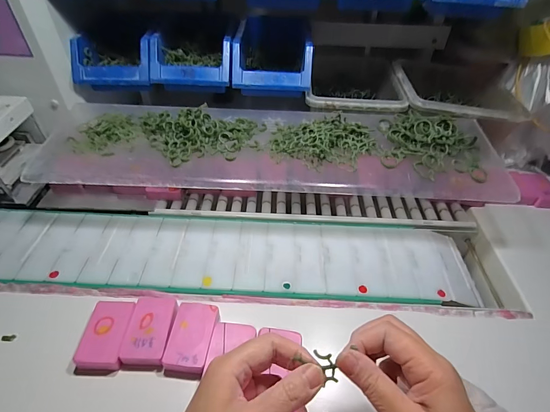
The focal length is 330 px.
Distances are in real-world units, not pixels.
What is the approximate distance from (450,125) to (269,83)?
0.886ft

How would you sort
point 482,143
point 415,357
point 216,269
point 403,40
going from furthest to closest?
point 403,40
point 482,143
point 216,269
point 415,357

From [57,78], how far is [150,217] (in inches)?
10.71

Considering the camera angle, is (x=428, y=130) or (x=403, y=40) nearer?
(x=428, y=130)

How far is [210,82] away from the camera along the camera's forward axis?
1.662ft

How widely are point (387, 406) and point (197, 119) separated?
37.6cm

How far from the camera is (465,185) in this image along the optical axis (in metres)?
0.411

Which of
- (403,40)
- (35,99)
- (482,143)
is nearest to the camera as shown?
(482,143)

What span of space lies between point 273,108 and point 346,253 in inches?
16.43

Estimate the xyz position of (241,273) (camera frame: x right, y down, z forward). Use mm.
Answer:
(-43, 85, 411)

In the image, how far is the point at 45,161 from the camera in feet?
1.397

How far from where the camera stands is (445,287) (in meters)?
0.408

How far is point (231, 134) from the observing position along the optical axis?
44.3 centimetres

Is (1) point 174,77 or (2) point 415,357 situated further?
(1) point 174,77

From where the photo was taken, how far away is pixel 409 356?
220 mm

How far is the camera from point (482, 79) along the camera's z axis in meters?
0.626

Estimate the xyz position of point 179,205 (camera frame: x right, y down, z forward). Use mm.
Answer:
(-150, -1, 513)

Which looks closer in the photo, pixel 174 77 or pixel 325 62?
pixel 174 77

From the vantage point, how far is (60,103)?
0.534 metres

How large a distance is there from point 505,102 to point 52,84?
2.464ft

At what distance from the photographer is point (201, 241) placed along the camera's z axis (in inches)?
17.46

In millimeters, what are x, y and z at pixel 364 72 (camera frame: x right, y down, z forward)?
(182, -272, 663)

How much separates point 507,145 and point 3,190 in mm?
828
